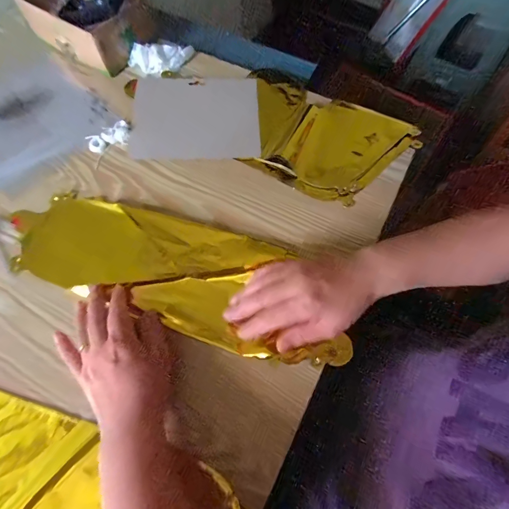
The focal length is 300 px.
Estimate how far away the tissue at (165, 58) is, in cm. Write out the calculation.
Edge pixels: (129, 55), (194, 55)
Actual size ≈ 10.9 cm
Size in pixels = 194 - 129 = 65 px
Distance = focal length · actual size / size in pixels = 300 · 10.9 / 65 = 50.3 cm
